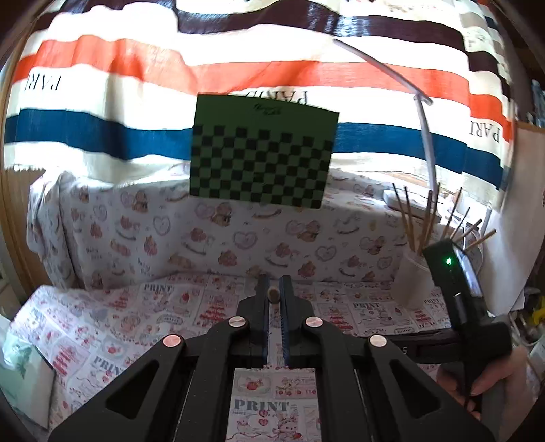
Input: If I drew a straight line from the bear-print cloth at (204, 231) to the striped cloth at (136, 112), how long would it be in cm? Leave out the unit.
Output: 21.3
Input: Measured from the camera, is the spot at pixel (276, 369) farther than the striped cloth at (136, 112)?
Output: No.
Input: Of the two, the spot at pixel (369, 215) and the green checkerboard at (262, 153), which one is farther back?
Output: spot at pixel (369, 215)
